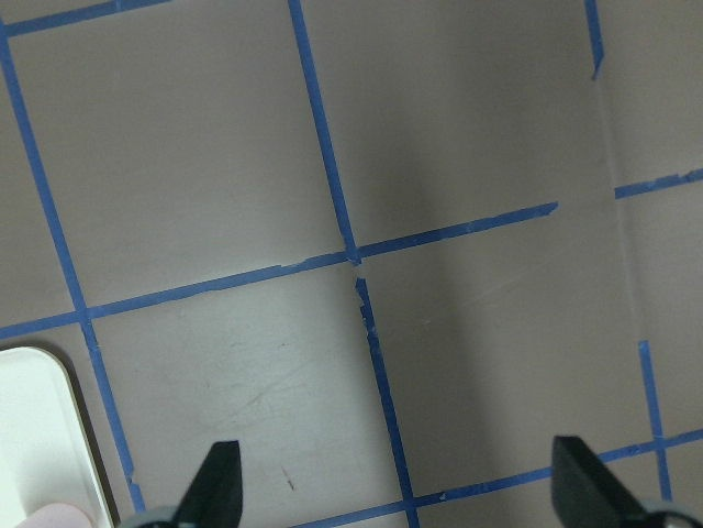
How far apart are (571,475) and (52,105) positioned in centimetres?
46.3

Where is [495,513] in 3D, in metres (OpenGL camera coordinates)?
(0.133, -0.232, -0.479)

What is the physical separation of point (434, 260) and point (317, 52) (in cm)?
20.2

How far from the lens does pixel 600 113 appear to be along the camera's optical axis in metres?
0.441

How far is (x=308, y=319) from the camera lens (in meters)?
0.452

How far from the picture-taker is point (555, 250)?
0.453m

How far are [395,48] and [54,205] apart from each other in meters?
0.318

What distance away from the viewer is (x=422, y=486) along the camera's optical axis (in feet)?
1.553

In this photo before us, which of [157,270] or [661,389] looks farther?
[661,389]

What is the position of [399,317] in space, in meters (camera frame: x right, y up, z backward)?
(0.040, -0.046, -0.454)

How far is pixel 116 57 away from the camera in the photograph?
1.378 ft

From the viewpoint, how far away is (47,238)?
1.426 feet

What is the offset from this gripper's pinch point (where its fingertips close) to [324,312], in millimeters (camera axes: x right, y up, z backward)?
(-39, 16, -291)

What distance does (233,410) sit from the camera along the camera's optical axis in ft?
1.505

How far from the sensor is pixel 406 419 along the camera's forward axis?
0.465m

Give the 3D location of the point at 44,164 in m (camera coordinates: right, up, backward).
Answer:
(-0.261, 0.085, -0.428)

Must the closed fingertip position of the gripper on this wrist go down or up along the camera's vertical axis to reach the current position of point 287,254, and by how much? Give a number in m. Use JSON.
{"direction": "up", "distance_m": 0.067}

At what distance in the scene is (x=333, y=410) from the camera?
0.462 metres

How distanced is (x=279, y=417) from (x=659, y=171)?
40.3 centimetres

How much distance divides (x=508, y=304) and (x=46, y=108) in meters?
0.428

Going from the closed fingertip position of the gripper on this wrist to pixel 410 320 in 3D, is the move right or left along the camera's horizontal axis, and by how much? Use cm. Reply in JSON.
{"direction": "right", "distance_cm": 3.7}

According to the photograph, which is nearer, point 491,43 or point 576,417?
point 491,43

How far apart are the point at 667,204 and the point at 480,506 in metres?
0.324

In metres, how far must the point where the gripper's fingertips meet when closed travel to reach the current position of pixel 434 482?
0.350
